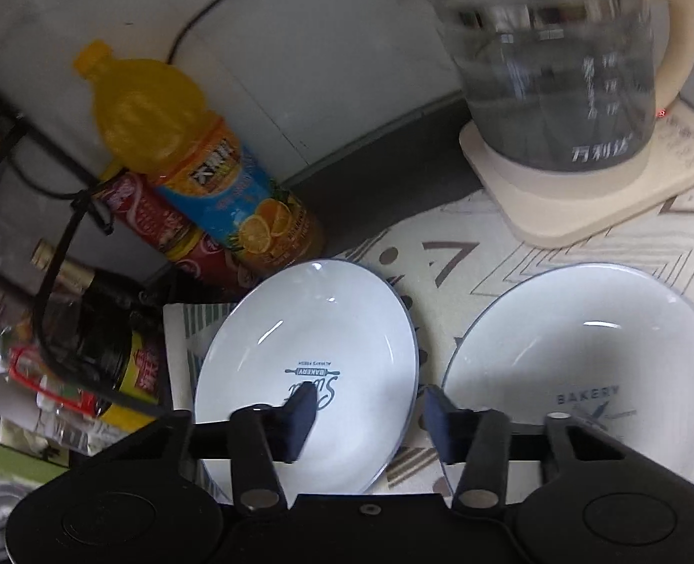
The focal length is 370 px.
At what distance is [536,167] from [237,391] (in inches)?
11.29

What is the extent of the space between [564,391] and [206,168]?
28.0 centimetres

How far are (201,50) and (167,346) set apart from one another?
0.258 meters

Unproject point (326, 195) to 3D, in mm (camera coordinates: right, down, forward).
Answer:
(-20, -86, 363)

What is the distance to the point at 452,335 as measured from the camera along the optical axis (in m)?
0.245

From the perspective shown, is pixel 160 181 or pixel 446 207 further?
pixel 446 207

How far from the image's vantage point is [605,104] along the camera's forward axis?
0.150 metres

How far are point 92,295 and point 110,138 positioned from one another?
157mm

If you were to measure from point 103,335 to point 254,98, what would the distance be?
24.7 cm

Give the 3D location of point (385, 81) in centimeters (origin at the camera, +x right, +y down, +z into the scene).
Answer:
(3.2, -18.4, 30.5)

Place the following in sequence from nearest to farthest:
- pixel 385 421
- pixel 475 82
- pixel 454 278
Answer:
1. pixel 475 82
2. pixel 385 421
3. pixel 454 278

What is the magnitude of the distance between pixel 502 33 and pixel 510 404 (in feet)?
0.674

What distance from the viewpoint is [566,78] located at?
14.8 centimetres

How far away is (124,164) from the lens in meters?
0.241

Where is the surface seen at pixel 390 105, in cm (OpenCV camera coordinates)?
(3.9, -16.8, 32.5)

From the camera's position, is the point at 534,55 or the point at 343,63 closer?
the point at 534,55

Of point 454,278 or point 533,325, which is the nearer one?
point 533,325

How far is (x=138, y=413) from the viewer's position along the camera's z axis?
27.8 cm

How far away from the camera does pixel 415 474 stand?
0.681 ft

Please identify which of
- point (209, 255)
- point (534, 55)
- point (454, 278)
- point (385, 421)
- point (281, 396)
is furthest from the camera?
point (209, 255)

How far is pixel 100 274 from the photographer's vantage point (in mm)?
315

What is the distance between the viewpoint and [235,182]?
0.886ft

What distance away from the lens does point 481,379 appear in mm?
201
